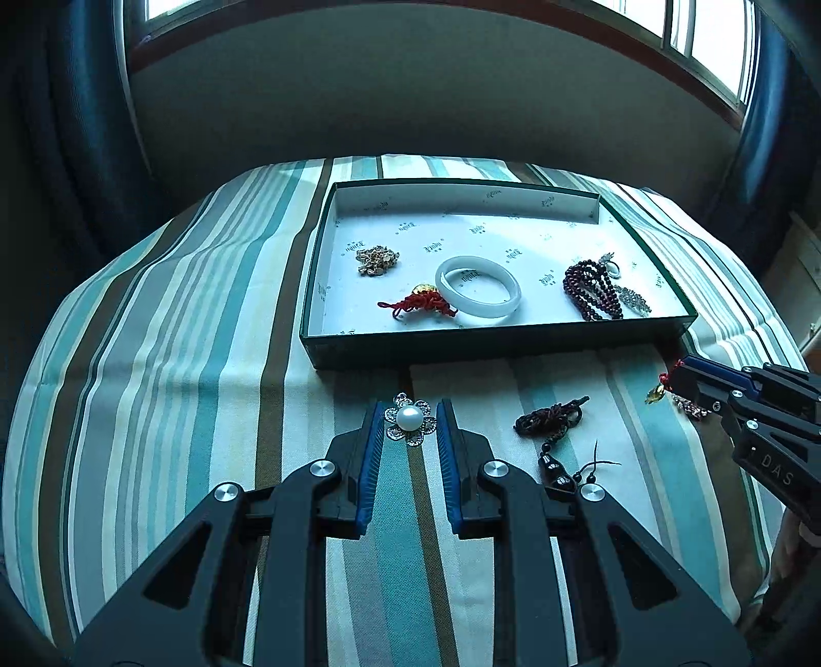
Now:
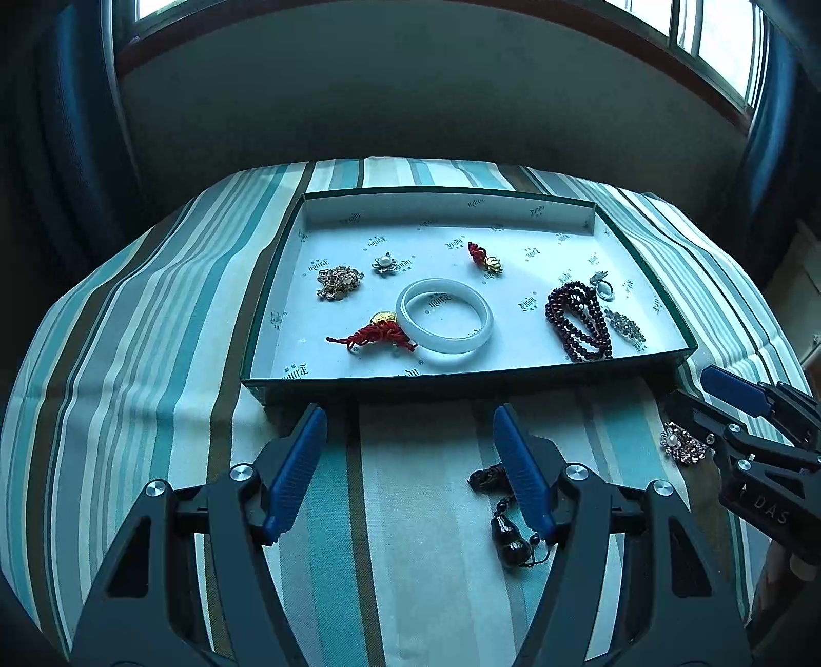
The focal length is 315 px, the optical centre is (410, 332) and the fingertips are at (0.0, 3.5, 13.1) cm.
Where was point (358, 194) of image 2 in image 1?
[385, 184]
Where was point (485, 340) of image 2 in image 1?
[516, 307]
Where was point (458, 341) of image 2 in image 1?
[495, 307]
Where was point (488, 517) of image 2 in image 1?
[535, 457]
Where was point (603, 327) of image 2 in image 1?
[614, 298]
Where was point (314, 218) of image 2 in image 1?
[344, 206]
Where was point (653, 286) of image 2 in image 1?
[655, 265]
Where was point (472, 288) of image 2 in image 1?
[499, 265]
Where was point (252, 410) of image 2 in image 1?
[303, 373]
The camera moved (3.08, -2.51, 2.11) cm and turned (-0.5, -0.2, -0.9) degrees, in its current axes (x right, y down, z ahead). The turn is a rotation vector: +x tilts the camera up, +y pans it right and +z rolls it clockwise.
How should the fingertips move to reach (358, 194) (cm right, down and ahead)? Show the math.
Same point in image 1: (385, 184)
Lens distortion: too large to triangulate
Depth by eye ≈ 28.8 cm
Right of the camera ≈ -5.2 cm
Down from the camera ≈ -13.6 cm
From the fingertips = (right, down, depth) - fingertips = (-5.2, -13.6, 28.8) - (0.0, 3.5, 13.1) = (-5.2, -17.1, 15.7) cm
Is that point where the fingertips would close? no
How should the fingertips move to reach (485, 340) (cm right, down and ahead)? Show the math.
Same point in image 1: (516, 307)
Lens distortion: small
With the camera's turn undone = (516, 307) rotated by (0.5, 0.2, 0.9) degrees = (518, 306)
Parallax in y = 306 - 340 = -34 px
Pixels from centre = 306 - 332 = -26 px
Depth = (focal length · move down - pixels from centre · move ahead) / parallax = (315 · (-2.51) - (-26) · 2.11) / (-34) = (-790.65 - (-54.86)) / (-34) = -735.79 / (-34) = 21.6 cm
Right of the camera = (x - centre x) · depth / focal length = (485 - 410) · 21.6 / 315 = 5.1 cm
Down from the camera = (y - centre y) · depth / focal length = (340 - 332) · 21.6 / 315 = 0.5 cm
From the fingertips = (right, down, depth) - fingertips = (5.1, 0.5, 21.6) - (0.0, 3.5, 13.1) = (5.1, -3.0, 8.5) cm
Is that point where the fingertips would close? no
